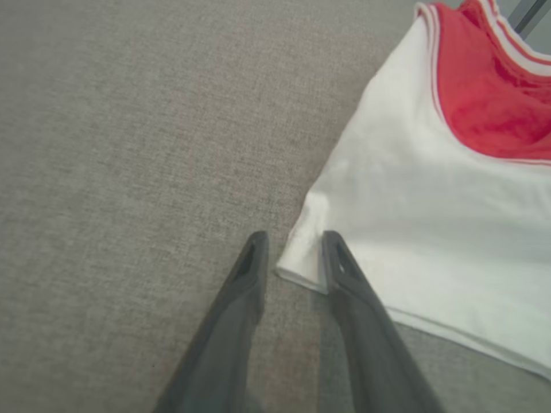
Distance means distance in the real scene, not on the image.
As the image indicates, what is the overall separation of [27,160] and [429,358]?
154 millimetres

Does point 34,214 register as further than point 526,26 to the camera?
No

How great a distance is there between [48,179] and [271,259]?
81 millimetres

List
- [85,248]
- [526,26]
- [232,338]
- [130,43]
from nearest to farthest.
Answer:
[232,338] < [85,248] < [130,43] < [526,26]

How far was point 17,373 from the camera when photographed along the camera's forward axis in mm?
73

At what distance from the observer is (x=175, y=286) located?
0.09 meters

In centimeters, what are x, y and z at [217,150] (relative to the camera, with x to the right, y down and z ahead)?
(-2.3, -2.2, 11.5)

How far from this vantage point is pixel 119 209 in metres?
0.10

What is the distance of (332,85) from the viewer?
0.15m

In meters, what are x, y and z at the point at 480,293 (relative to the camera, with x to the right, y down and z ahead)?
(0.075, 0.032, 0.094)

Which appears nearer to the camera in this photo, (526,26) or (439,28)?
(439,28)

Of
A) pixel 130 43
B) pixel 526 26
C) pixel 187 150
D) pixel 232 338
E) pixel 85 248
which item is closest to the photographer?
pixel 232 338

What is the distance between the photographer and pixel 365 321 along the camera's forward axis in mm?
65

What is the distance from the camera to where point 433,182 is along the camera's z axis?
0.09m

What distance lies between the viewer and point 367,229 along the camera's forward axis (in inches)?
3.93

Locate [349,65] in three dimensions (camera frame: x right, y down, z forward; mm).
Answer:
(43, -82, 163)

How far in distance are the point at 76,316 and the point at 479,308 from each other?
0.427ft

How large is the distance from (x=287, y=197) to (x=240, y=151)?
0.03 meters

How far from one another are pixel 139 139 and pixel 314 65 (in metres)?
0.10

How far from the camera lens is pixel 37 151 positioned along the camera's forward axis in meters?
0.11

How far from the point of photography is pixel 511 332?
0.293 ft

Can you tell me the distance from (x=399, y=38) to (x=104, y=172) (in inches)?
8.19
